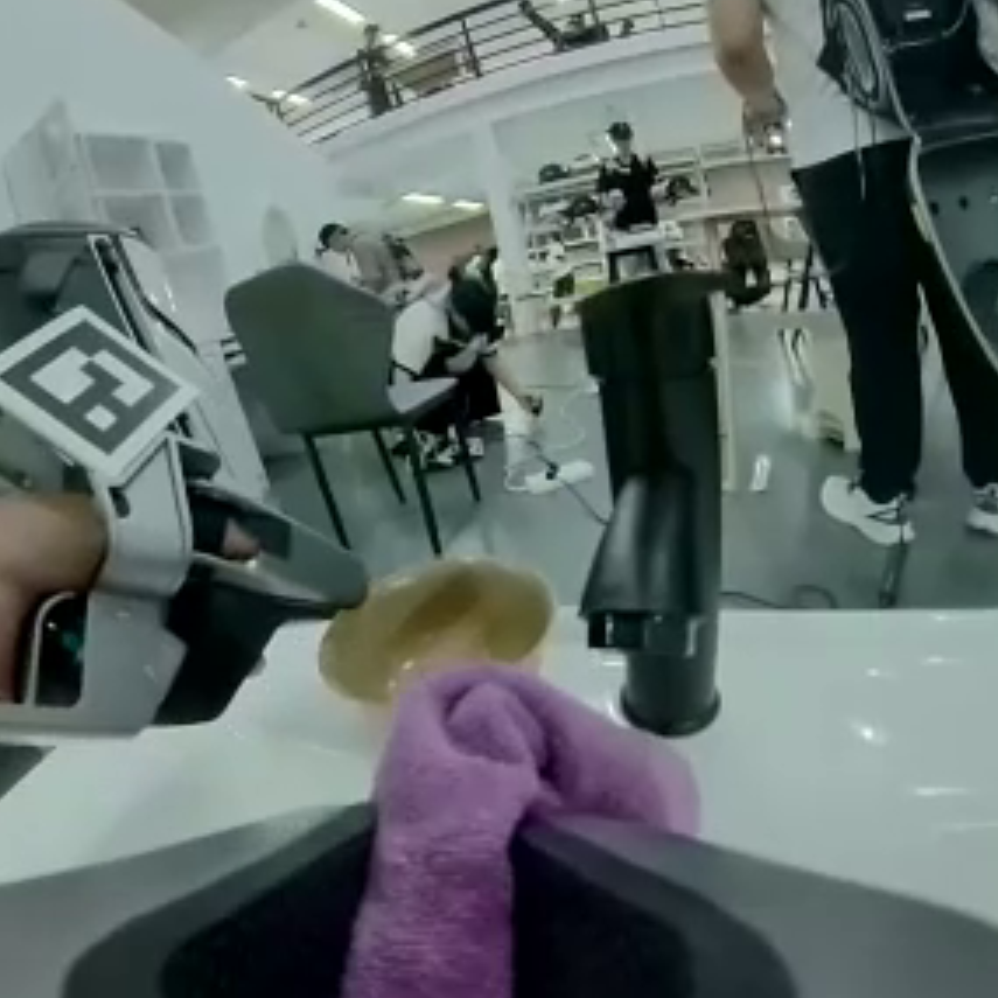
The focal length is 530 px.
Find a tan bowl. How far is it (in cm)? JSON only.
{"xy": [453, 611], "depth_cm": 28.8}
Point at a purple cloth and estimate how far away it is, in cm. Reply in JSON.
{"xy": [491, 751], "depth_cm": 9.7}
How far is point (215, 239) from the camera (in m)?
2.270
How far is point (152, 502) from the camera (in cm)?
17.8
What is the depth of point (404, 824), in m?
0.092
